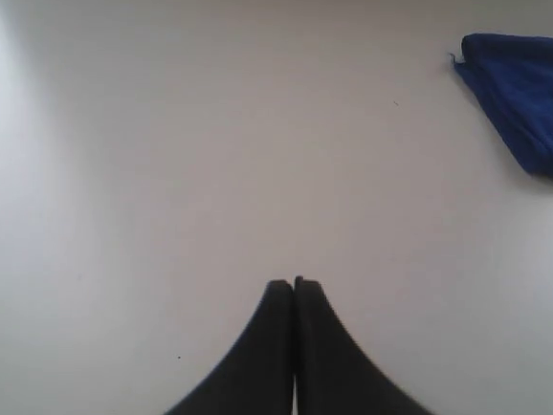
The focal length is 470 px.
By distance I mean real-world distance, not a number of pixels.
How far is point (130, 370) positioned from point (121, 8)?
458 millimetres

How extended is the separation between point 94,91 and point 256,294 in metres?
0.267

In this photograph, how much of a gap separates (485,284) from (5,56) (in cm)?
48.0

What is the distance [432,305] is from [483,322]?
0.088ft

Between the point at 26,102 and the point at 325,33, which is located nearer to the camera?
the point at 26,102

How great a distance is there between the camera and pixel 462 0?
22.00 inches

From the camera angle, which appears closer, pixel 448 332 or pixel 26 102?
pixel 448 332

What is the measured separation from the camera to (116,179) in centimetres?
34.3

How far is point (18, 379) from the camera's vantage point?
24.1 centimetres

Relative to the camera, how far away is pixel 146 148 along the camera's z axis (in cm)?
36.8

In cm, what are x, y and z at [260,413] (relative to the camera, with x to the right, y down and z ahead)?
(-0.2, 2.8, 6.5)

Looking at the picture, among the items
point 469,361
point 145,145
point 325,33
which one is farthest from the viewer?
point 325,33

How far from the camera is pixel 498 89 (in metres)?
0.396

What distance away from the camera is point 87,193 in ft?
1.091

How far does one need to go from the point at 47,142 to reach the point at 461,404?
0.338 m

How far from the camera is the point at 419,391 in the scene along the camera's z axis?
9.15 inches

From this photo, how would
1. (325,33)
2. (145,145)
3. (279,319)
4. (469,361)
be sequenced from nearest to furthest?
1. (279,319)
2. (469,361)
3. (145,145)
4. (325,33)

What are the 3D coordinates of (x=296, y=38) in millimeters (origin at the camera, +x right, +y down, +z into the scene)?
(21, -180, 496)

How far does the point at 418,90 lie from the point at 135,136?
0.250 meters

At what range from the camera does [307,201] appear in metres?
0.324

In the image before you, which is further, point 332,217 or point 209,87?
point 209,87

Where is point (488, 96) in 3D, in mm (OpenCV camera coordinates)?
(182, -96, 399)

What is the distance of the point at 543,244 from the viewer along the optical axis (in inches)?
11.60
